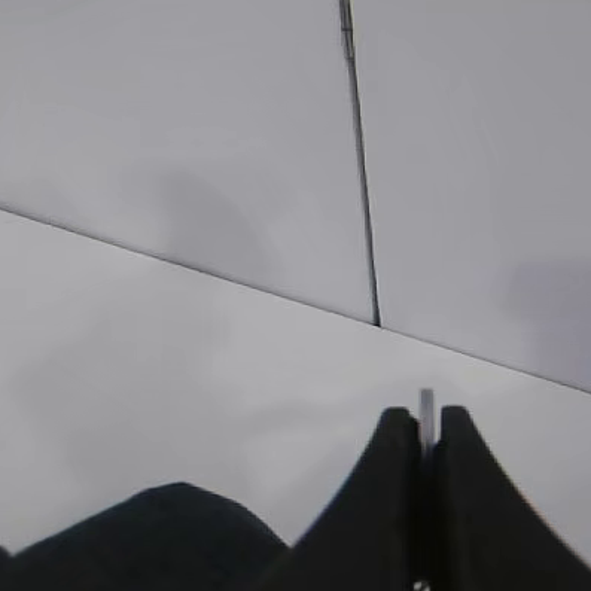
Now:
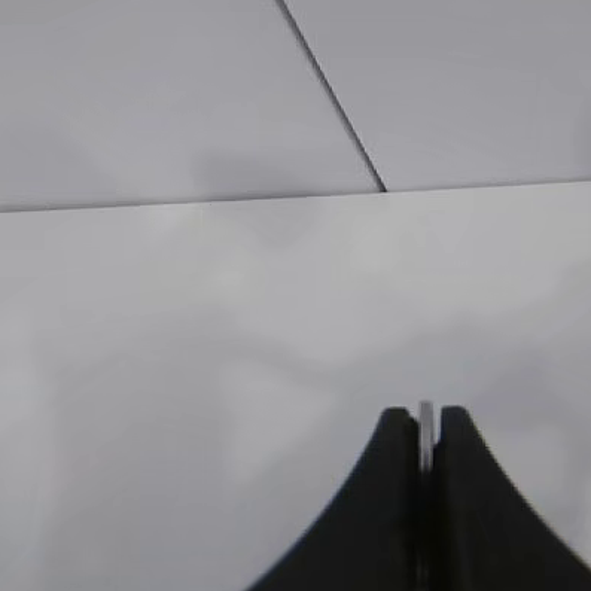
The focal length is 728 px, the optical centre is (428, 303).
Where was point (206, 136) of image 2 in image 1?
[252, 239]
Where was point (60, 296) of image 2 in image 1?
[67, 323]
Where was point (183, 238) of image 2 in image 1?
[196, 310]
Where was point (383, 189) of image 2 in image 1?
[377, 324]
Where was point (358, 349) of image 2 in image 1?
[327, 460]
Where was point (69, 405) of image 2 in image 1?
[52, 428]
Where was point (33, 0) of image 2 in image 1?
[163, 99]
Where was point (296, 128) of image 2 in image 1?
[332, 262]
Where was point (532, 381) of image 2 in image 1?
hidden
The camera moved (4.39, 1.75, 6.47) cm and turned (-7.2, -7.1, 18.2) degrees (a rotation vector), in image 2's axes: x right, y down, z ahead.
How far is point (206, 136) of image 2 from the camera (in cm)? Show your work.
Match in image 1: (252, 239)
Lens distortion: small
Corrected for the turn = (252, 239) rotated by (7.2, 7.1, -18.2) degrees = (317, 193)
Parallax in x = 317 - 206 = 111 px
Pixels from centre = 317 - 428 = -111 px
Depth = (focal length * move right - pixels from centre * move ahead) / parallax = (728 * 4.39 - (-111) * 6.47) / 111 = (3195.92 - (-718.17)) / 111 = 3914.09 / 111 = 35.3 cm
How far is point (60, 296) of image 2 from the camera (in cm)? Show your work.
Match in image 1: (67, 323)
Lens distortion: small
Corrected for the turn = (67, 323) rotated by (7.2, 7.1, -18.2) degrees = (182, 326)
Parallax in x = 182 - 60 = 122 px
Pixels from centre = 182 - 428 = -246 px
Depth = (focal length * move right - pixels from centre * move ahead) / parallax = (728 * 4.39 - (-246) * 6.47) / 122 = (3195.92 - (-1591.62)) / 122 = 4787.54 / 122 = 39.2 cm
